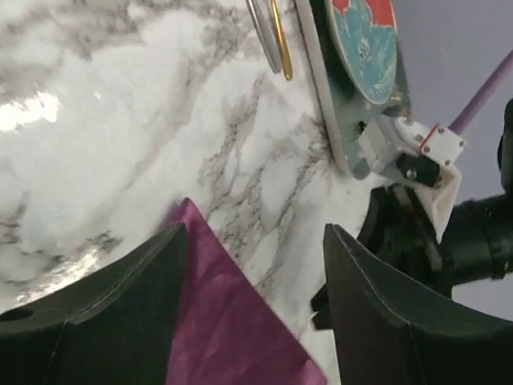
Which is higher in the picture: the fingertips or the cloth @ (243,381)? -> The fingertips.
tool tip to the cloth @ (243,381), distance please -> ~19.6 cm.
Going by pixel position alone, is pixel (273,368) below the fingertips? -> Yes.
